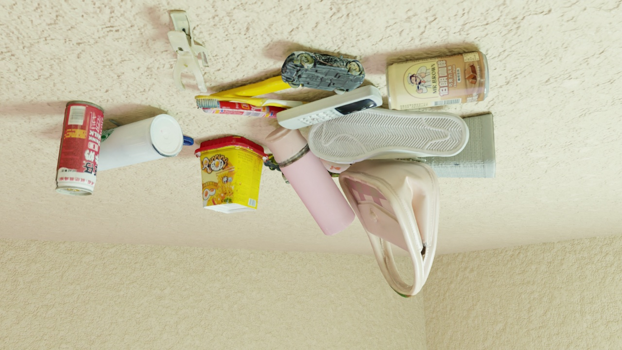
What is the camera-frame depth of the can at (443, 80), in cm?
54.2
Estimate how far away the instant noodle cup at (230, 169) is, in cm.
83.9
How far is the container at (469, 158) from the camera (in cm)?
75.0
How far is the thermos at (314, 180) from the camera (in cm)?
76.3
